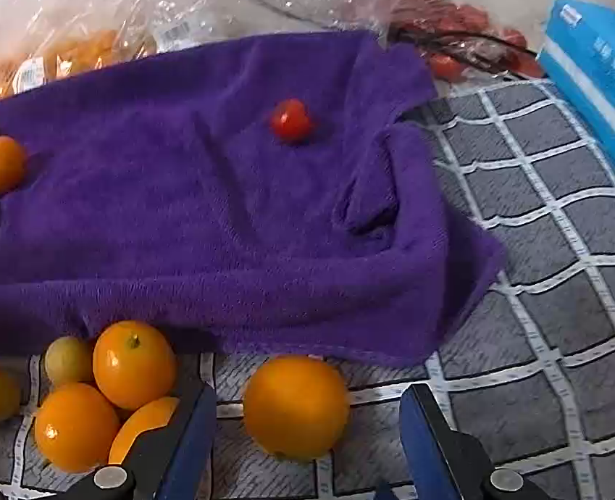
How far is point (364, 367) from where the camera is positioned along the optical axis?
154mm

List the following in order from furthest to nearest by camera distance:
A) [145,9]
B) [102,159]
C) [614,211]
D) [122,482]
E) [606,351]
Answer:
[145,9] → [102,159] → [614,211] → [606,351] → [122,482]

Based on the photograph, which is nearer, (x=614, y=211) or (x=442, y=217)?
(x=442, y=217)

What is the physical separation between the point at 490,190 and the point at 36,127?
1.052 ft

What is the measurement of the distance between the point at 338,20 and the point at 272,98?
8.8cm

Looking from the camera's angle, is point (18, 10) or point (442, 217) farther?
point (18, 10)

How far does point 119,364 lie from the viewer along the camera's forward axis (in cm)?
13.6

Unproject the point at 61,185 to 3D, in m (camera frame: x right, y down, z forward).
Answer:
(-0.152, -0.042, 0.247)

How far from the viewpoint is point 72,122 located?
29.3 cm

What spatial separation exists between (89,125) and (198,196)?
140 mm

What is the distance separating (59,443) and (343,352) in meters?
0.106

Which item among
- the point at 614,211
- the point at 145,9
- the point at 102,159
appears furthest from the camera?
the point at 145,9

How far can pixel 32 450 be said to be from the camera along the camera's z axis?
0.142m

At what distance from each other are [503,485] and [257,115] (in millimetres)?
238

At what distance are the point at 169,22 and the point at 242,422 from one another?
0.294 meters

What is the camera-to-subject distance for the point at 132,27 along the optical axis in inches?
11.71

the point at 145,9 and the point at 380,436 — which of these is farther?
the point at 145,9

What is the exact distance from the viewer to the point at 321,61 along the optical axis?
266mm

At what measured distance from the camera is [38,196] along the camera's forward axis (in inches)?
9.63

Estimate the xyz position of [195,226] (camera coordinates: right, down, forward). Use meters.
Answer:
(-0.053, -0.011, 0.208)

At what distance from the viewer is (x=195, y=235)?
205 mm

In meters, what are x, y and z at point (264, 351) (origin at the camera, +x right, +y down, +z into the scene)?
(-0.016, 0.037, 0.160)

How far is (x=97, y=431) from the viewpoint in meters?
0.131
